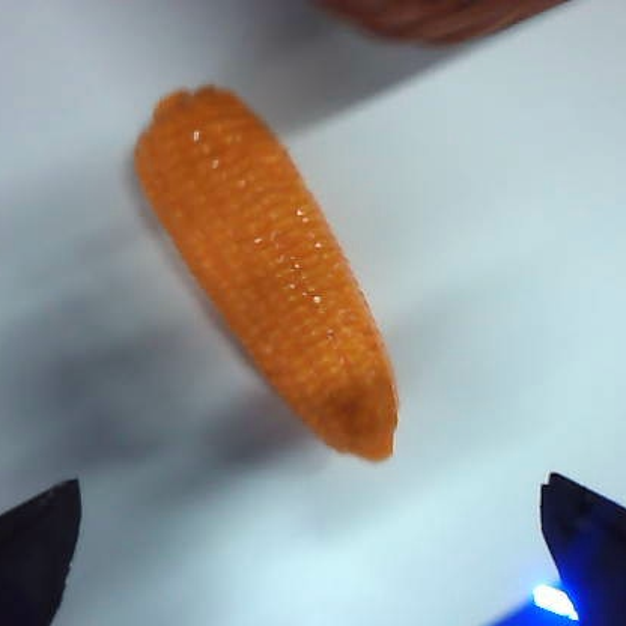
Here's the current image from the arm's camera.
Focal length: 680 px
> How wide is the orange corn seen at (x=267, y=267) from the gripper's point of view?
The orange corn seen at (x=267, y=267) has a width of 4.5 cm.
